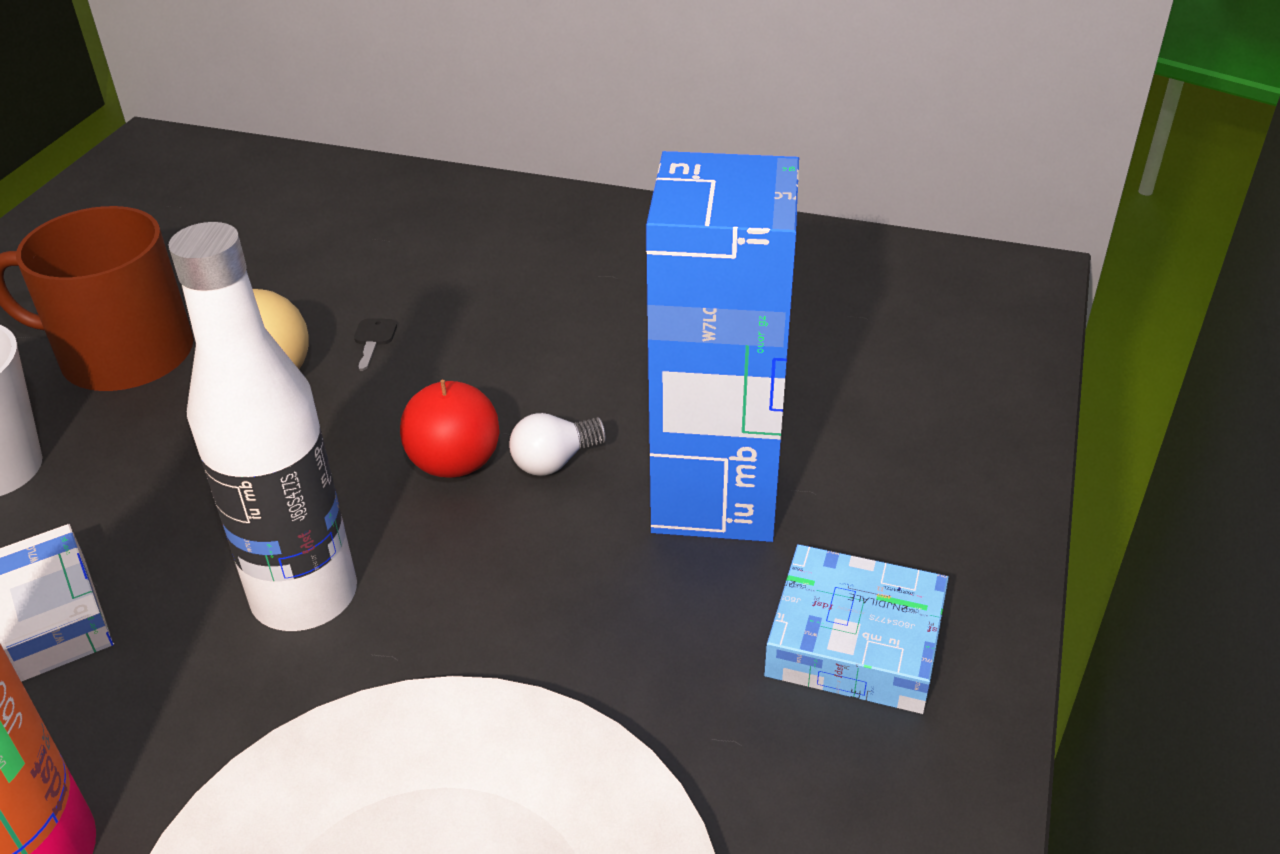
From the viewpoint of this photo, the spot at pixel (169, 265) is 85 cm away.
From the viewpoint of this photo, the bulb @ (551, 441) is 75 cm away.
From the viewpoint of this photo, the bottle @ (260, 442) is 60 cm away.
From the viewpoint of this photo, the box @ (857, 628) is 64 cm away.
From the viewpoint of this photo, the spot at pixel (81, 601) is 67 cm away.
